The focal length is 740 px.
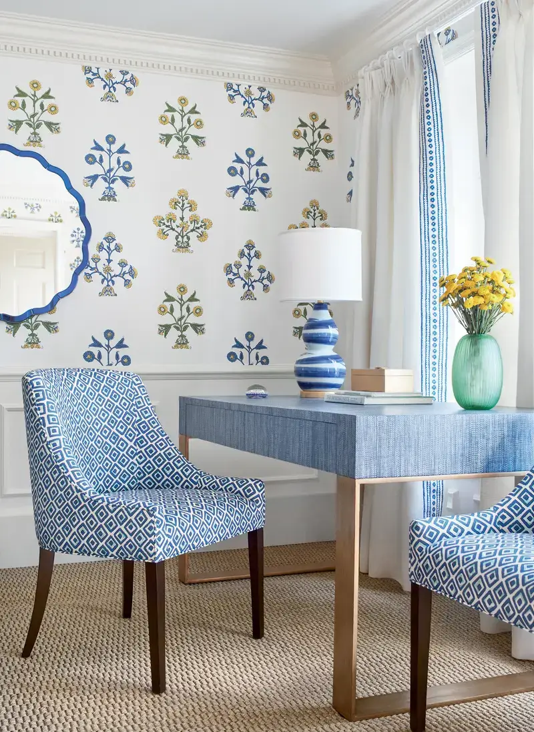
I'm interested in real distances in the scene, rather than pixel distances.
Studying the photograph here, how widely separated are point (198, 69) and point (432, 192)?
4.26 ft

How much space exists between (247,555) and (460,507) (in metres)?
0.98

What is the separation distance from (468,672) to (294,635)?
534 millimetres

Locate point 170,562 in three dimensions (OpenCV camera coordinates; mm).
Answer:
(-402, 821, 3102)

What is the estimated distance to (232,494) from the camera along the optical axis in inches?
86.6

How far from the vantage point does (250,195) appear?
3465 millimetres

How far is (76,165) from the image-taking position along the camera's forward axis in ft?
10.5

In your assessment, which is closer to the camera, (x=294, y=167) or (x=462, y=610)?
(x=462, y=610)

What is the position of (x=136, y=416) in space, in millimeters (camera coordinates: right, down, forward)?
(-419, 163, 2391)

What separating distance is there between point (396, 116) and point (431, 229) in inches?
21.7

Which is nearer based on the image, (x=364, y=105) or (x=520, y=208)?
(x=520, y=208)

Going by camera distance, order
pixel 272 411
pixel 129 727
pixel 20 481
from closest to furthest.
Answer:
pixel 129 727 → pixel 272 411 → pixel 20 481

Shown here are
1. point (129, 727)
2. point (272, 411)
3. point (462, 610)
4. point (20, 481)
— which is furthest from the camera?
point (20, 481)

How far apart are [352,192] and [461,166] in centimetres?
52

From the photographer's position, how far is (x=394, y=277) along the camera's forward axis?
9.58 ft

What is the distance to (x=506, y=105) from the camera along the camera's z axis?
2322 millimetres

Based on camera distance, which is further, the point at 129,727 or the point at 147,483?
the point at 147,483

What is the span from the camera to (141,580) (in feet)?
9.32

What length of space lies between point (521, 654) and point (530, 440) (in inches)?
26.3

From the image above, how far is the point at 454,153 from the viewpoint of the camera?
2.99 metres

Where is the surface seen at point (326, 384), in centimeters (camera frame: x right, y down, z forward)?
(21, 7, 265)

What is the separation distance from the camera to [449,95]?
303cm

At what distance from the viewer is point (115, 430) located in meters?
2.32
